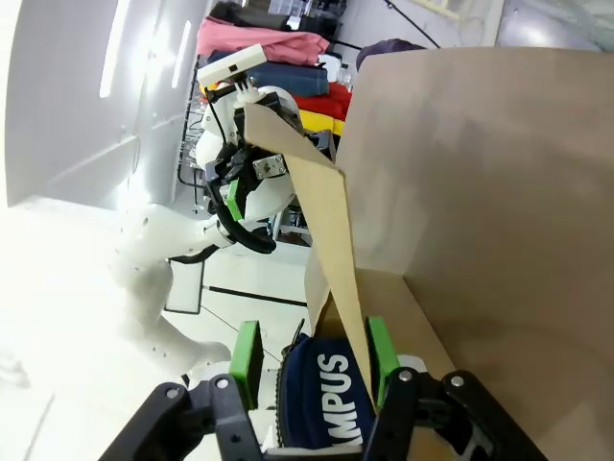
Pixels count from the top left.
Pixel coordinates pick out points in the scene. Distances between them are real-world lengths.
Please give distance of the spot at pixel [468, 142] from the spot at pixel [408, 337].
19.2cm.
Please give distance of the spot at pixel [504, 136] from the spot at pixel [607, 266].
14.8cm.
Please give distance of the spot at pixel [48, 144] from the spot at pixel [68, 226].
83.6cm.
Tell me the distance from the viewpoint to the spot at pixel [607, 266].
14.1cm.
The spot at pixel [408, 337] is how far from the camera?
28.6cm.
